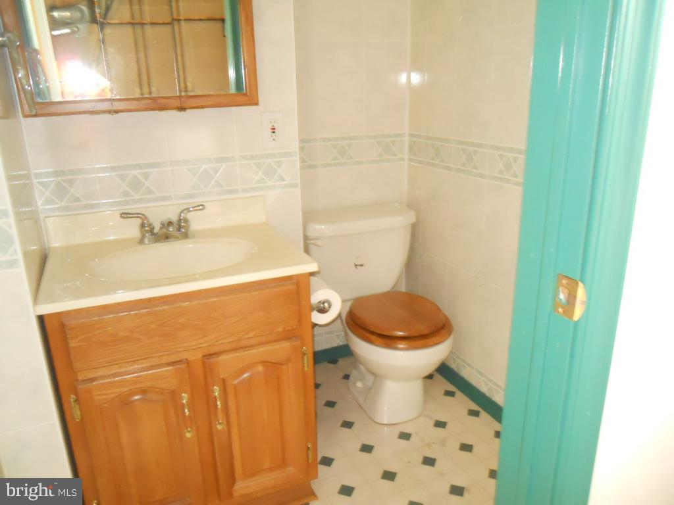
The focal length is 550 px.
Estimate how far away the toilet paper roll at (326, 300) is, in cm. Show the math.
Endpoints: (317, 276), (317, 326)
Real size ~ 14.1 cm
Size in the image = 326 - 276 = 50 px
Distance = focal length * real size / size in the image = 550 * 14.1 / 50 = 155.1 cm
